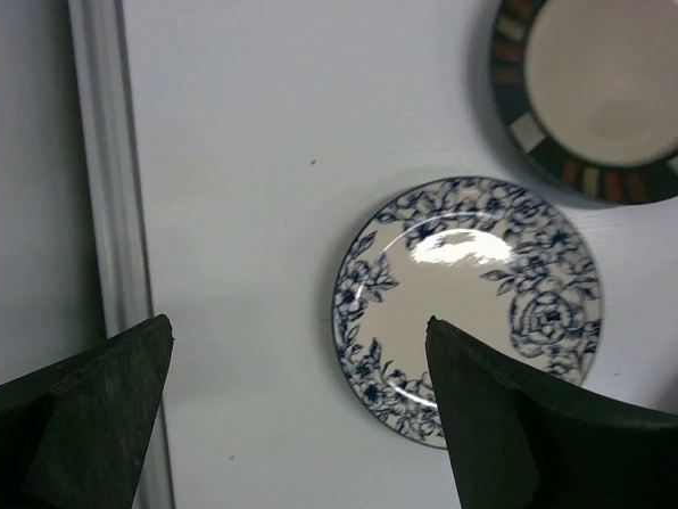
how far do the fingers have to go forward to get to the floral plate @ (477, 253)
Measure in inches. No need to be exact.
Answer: Roughly 6 in.
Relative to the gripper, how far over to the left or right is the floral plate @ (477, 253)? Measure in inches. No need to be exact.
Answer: Right 5 in.
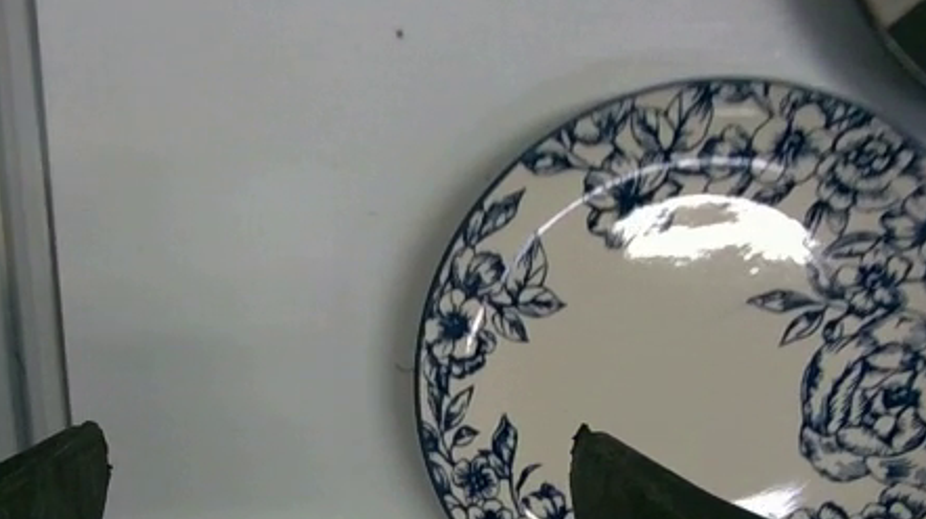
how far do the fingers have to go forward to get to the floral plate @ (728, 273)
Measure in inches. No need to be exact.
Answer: Roughly 5 in.
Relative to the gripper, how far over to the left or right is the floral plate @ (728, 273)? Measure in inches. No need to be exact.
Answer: Right 6 in.
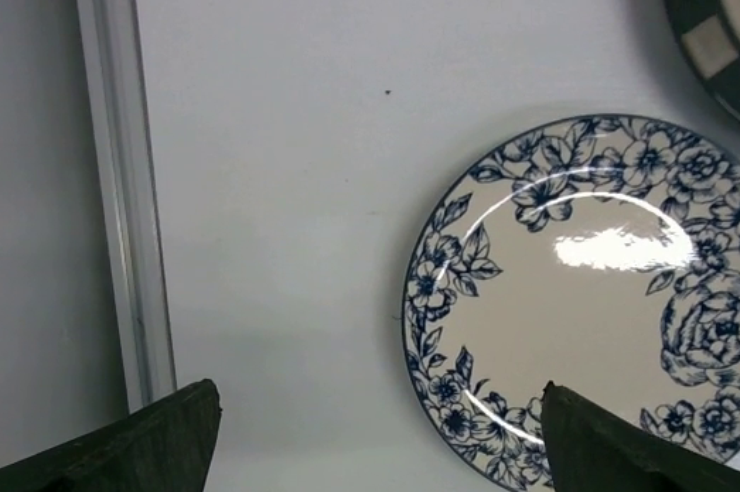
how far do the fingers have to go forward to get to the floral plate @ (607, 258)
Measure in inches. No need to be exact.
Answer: Roughly 6 in.
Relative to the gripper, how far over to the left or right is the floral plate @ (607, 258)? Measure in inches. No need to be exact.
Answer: Right 5 in.
